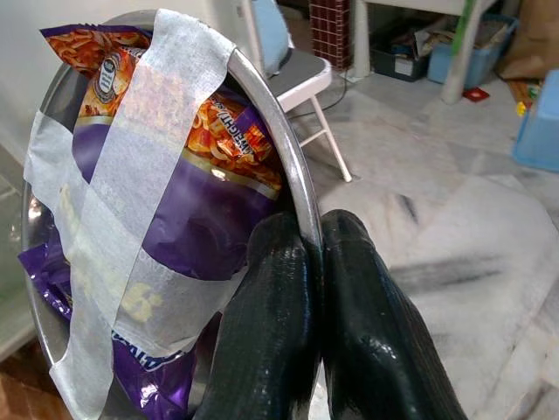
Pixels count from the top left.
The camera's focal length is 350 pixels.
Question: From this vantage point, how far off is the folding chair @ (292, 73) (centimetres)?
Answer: Around 81.4 cm.

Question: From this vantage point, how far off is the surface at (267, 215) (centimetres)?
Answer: Around 10.7 cm.

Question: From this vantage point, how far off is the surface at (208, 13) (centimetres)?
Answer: Around 52.5 cm.

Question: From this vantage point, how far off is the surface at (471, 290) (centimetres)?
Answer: Around 82.7 cm.

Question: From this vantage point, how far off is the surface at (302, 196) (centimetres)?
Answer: Around 8.7 cm.

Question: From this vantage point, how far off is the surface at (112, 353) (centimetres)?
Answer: Around 12.9 cm.

